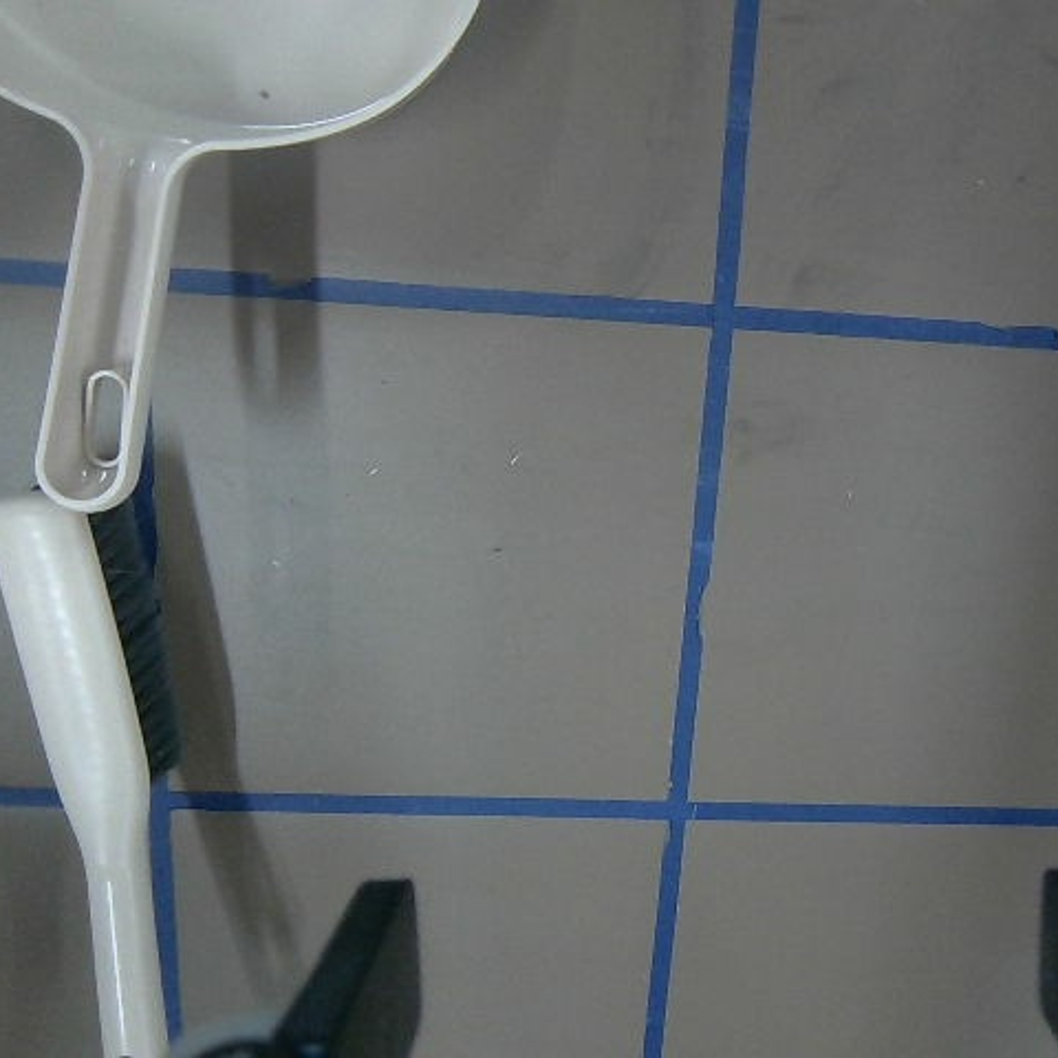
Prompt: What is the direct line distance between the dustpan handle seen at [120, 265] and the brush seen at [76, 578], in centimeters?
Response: 12.2 cm

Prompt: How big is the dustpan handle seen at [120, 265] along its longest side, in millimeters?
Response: 128 mm

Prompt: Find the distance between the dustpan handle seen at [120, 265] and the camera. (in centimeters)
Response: 35.0 cm

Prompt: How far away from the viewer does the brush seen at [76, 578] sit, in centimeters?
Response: 38.8 cm

